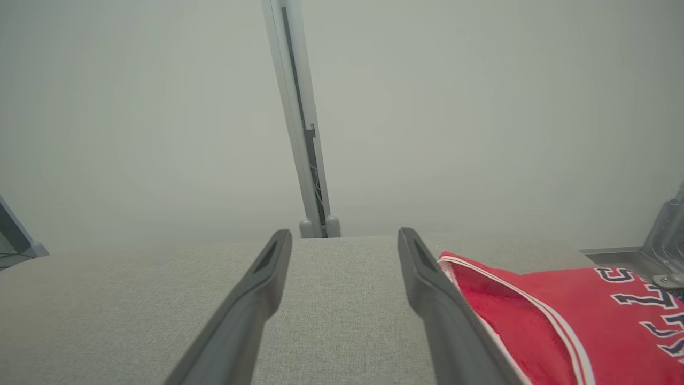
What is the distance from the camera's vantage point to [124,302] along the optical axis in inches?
13.44

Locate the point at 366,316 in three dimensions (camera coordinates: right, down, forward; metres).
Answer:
(0.027, 0.109, 0.279)

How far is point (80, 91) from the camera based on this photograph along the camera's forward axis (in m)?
0.615

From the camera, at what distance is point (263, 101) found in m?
0.620

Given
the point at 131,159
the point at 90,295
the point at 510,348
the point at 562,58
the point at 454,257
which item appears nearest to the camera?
the point at 510,348

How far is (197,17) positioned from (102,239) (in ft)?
2.438

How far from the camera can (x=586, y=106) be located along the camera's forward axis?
573 mm

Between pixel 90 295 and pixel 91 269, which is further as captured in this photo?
pixel 91 269

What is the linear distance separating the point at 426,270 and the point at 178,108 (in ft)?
2.447

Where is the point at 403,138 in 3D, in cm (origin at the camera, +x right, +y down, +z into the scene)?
(15.3, -18.4, 64.4)

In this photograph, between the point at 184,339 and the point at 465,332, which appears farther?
the point at 184,339

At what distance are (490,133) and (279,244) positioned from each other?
0.679 m

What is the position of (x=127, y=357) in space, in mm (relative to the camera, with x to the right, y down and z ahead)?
(-220, 149, 263)

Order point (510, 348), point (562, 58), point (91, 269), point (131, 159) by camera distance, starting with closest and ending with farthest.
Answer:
point (510, 348) → point (91, 269) → point (562, 58) → point (131, 159)

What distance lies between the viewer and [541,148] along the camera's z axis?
626 mm

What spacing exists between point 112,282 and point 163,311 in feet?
0.495

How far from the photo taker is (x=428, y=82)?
1.913 feet

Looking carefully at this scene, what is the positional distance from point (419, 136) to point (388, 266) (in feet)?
1.338

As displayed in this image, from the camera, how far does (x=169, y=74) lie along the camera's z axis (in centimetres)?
59.7

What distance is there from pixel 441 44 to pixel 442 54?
19 mm

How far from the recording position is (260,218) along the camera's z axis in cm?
76.5

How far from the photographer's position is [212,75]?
597 millimetres

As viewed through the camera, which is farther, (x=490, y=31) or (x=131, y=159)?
(x=131, y=159)
